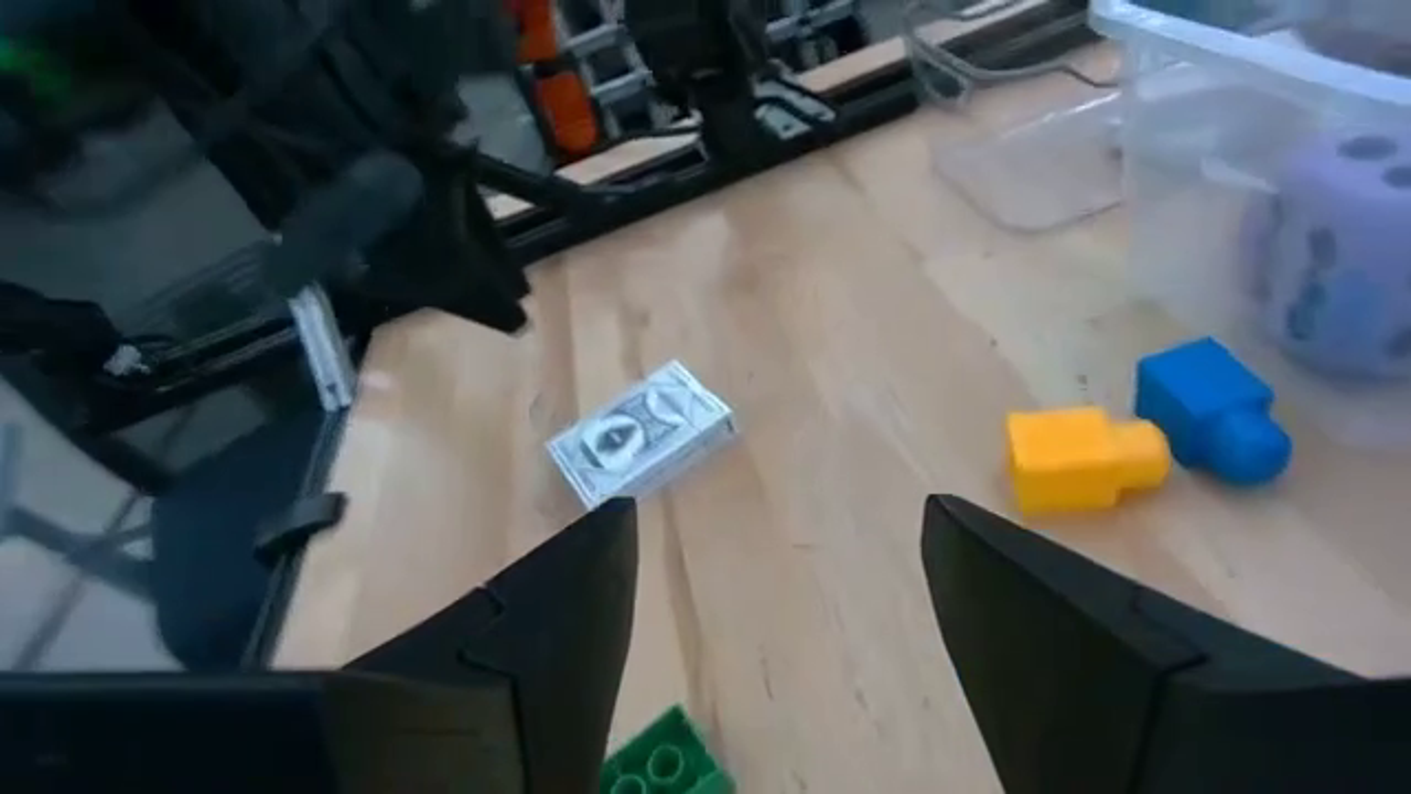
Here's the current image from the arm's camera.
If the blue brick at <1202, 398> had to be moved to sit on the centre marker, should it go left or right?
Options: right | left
left

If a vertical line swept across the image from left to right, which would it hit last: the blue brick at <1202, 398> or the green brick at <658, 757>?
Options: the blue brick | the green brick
the blue brick

